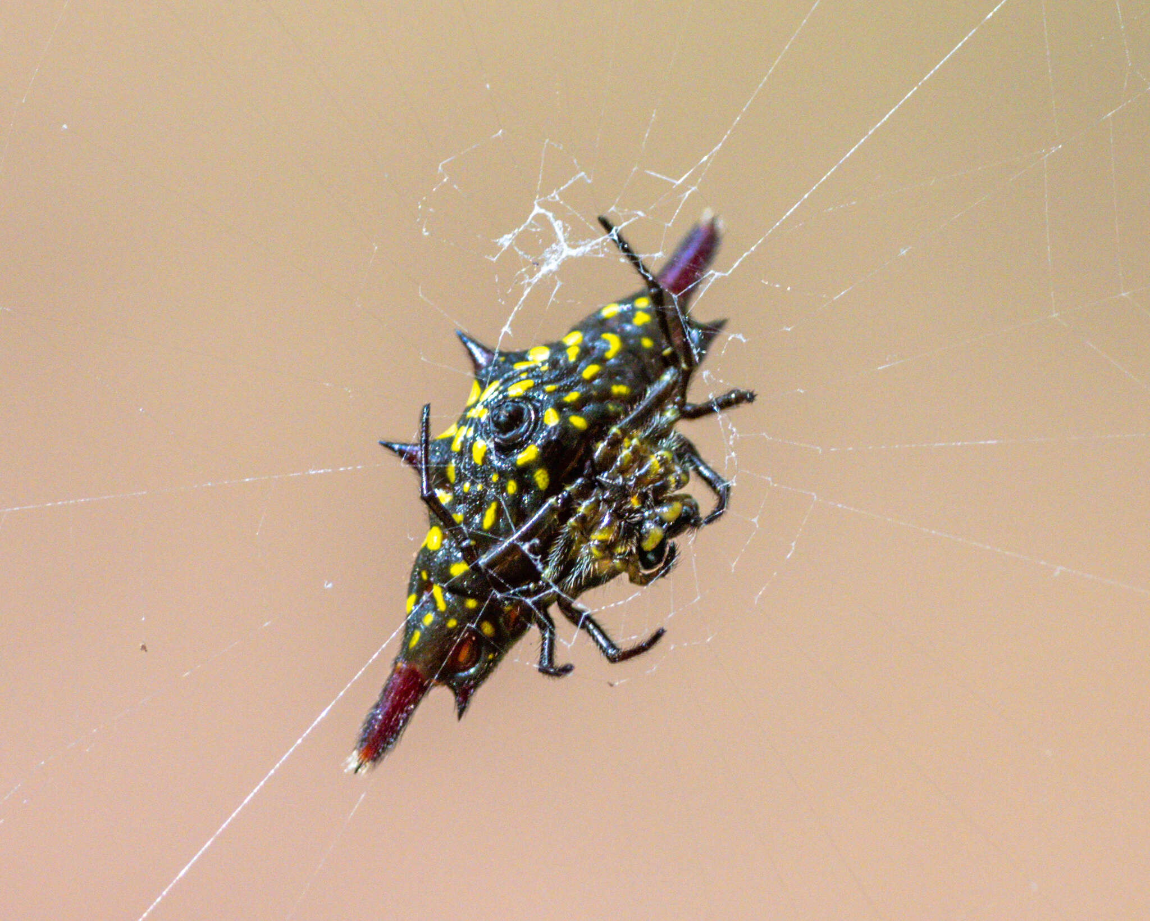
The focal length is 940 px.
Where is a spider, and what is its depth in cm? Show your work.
Location: (555, 489)
Endpoints: (356, 770), (715, 222)
Size in pixels = √((715 − 356)² + (770 − 222)²) = 655 px
True size ≈ 1.4 cm
Depth = focal length × true size / size in pixels = 940 × 1.4 / 655 = 2.0 cm
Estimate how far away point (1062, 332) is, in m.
0.024
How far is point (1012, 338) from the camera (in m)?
0.025
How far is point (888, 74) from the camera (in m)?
0.023
